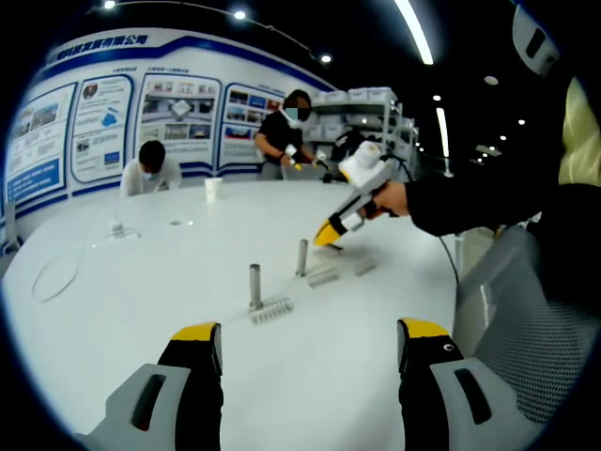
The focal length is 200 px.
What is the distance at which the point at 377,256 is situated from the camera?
39.6cm

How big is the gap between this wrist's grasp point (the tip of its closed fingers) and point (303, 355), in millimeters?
84

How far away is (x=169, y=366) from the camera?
0.055m

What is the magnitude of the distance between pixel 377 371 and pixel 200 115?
8.082 feet

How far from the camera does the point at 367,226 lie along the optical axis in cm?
58.4

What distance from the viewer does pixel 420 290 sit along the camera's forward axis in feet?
0.935

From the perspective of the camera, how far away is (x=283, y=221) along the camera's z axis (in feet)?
1.808

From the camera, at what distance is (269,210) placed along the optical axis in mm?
631

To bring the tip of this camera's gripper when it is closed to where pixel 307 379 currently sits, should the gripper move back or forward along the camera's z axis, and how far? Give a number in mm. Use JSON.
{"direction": "forward", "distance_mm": 27}

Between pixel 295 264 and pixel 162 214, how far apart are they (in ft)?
1.530

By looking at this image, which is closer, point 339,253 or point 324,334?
point 324,334

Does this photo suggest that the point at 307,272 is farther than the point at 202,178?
No

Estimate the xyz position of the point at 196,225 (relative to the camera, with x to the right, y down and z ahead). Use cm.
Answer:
(-27.4, -1.2, 45.0)

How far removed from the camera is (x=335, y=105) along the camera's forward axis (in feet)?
7.586

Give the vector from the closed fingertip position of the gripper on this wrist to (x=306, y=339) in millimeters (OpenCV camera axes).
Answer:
(-2, 57, 74)

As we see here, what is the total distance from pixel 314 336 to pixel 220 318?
10.9 cm

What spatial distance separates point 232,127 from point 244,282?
2407mm

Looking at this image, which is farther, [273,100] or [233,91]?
[273,100]

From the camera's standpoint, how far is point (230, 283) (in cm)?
26.4

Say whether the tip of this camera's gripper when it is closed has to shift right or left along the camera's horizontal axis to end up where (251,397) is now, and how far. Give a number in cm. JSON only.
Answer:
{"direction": "left", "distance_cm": 4.8}

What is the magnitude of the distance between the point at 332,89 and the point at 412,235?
12.165 ft

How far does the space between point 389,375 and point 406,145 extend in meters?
3.094

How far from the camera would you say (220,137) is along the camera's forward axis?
2044mm

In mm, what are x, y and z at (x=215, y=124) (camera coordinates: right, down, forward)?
(-1048, -1239, 1920)

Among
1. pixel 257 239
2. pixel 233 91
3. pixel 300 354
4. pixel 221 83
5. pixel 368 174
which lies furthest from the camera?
pixel 233 91

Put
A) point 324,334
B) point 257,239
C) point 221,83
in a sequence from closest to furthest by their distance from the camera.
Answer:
1. point 324,334
2. point 257,239
3. point 221,83

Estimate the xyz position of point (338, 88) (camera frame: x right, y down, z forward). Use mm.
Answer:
(658, -2802, 3176)
